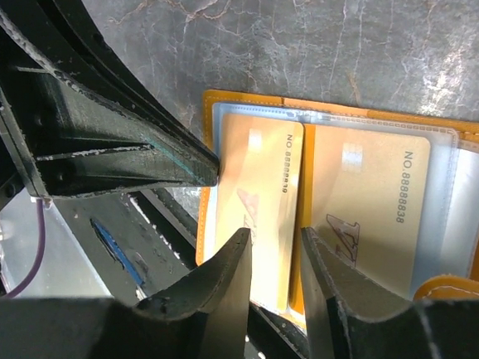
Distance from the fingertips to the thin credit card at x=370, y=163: 4.9 centimetres.
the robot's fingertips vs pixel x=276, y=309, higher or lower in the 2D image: Higher.
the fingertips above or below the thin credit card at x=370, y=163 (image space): Below.
